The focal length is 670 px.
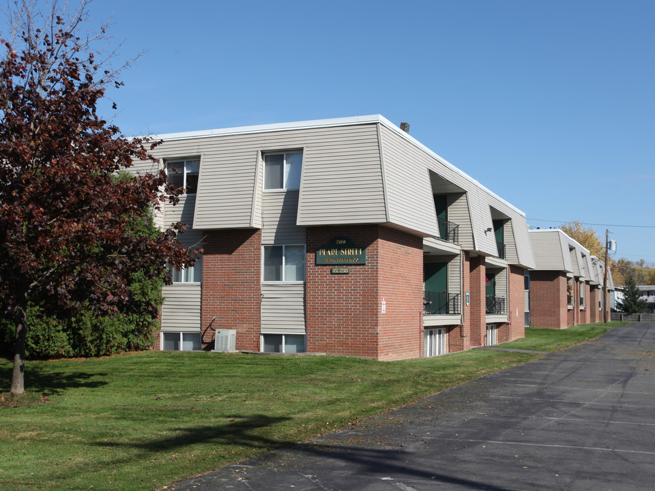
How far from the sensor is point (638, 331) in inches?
2263

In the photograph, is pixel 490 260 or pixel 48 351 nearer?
pixel 48 351

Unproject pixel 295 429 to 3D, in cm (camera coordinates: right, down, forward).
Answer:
(-54, 305, 1108)

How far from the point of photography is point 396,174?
2138 cm

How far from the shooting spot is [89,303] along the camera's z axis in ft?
43.1

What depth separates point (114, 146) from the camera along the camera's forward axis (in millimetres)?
13296

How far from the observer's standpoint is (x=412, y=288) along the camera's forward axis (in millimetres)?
23940

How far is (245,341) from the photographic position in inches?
881

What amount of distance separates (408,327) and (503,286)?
16.8 meters

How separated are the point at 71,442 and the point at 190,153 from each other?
49.2 ft

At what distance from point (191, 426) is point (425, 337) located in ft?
57.2

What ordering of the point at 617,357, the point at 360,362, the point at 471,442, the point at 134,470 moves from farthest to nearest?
the point at 617,357, the point at 360,362, the point at 471,442, the point at 134,470

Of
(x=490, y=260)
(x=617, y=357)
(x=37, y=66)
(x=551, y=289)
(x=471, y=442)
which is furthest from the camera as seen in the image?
(x=551, y=289)

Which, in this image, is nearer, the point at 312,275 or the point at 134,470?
the point at 134,470

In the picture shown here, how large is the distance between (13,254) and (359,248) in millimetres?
11383

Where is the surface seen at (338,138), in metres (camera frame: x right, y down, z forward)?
(0.36, -3.38, 21.15)

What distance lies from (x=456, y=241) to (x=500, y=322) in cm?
979

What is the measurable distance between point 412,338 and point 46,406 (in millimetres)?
13993

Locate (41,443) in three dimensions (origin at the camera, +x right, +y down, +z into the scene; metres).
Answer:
(-4.12, 2.86, 9.59)

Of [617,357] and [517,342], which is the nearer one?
[617,357]

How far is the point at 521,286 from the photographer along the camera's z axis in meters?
42.5

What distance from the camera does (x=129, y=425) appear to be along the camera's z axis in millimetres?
10967

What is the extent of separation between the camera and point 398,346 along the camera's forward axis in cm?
2241
